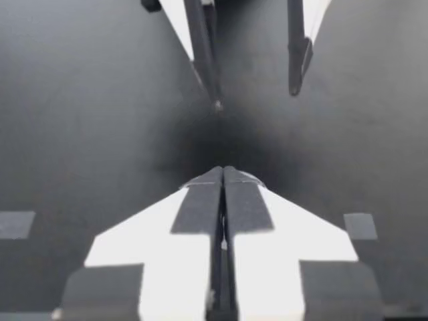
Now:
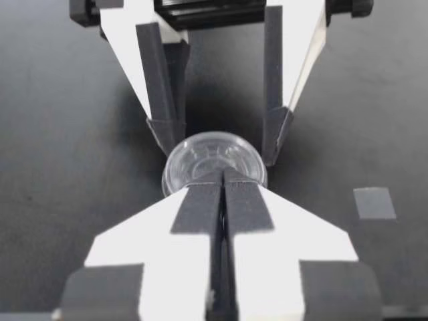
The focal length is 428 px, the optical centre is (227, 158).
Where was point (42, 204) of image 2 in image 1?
[97, 224]
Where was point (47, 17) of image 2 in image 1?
[92, 64]
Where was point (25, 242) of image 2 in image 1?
[85, 255]
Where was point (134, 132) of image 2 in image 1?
[167, 166]
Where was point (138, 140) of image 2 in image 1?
[171, 172]
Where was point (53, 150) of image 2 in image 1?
[103, 180]
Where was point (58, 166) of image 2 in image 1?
[108, 193]
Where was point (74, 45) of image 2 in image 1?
[115, 90]
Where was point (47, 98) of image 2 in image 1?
[96, 136]
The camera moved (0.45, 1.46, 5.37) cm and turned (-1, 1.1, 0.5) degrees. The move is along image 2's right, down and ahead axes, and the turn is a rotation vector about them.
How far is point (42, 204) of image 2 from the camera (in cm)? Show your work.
Match in image 1: (97, 224)
Lens distortion: small
With the camera's turn undone = (97, 224) rotated by (1, -1.1, -0.5) degrees = (89, 218)
Shift in x = 89 − 42 = 47 px
Pixels from centre = 89 − 227 = -138 px
Depth = (focal length × move right − pixels from centre × move ahead) / shift = (428 × 0.45 − (-138) × 5.37) / 47 = (192.6 − (-741.06)) / 47 = 933.66 / 47 = 19.9 cm
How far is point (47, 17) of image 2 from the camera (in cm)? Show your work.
Match in image 1: (92, 64)
Lens distortion: small
With the camera's turn undone = (92, 64) rotated by (1, -1.1, -0.5) degrees = (81, 57)
Shift in y = 57 − 17 = 40 px
Pixels from centre = 57 − 158 = -101 px
Depth = (focal length × move down − pixels from centre × move ahead) / shift = (428 × 1.46 − (-101) × 5.37) / 40 = (624.88 − (-542.37)) / 40 = 1167.25 / 40 = 29.2 cm
